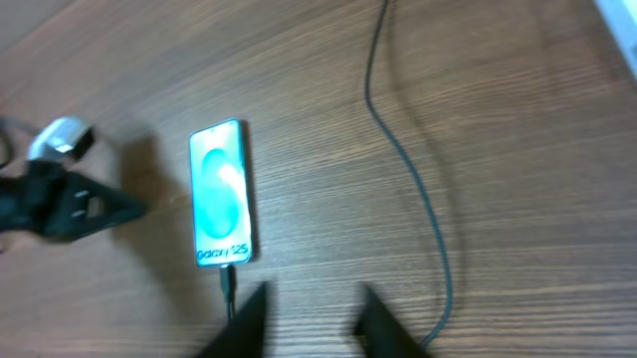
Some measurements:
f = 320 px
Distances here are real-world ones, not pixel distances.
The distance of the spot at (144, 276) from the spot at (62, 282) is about 16 centimeters.
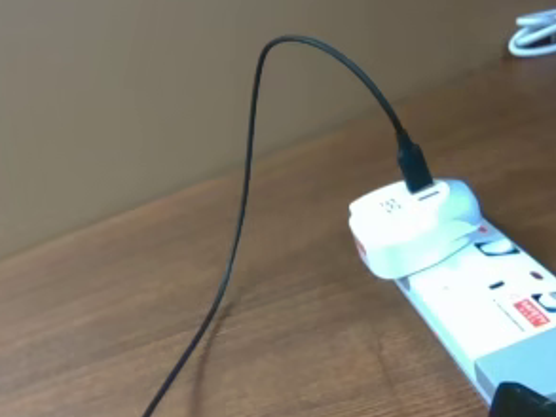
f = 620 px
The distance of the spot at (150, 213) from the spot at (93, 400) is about 24 centimeters.
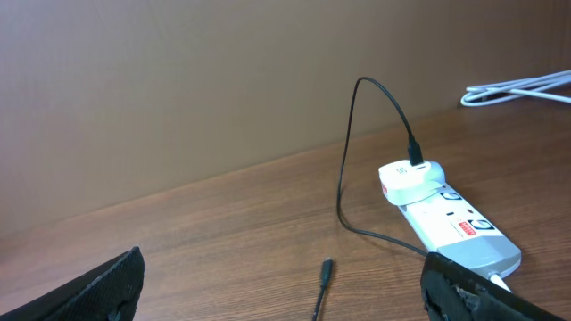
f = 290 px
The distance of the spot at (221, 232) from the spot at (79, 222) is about 44 centimeters.
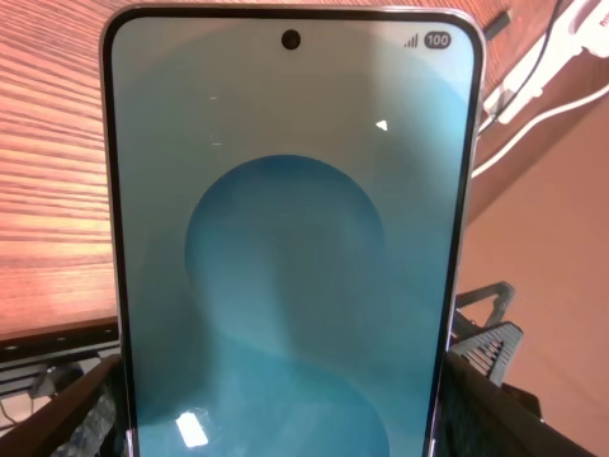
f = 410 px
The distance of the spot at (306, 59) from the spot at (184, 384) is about 7 centimeters.
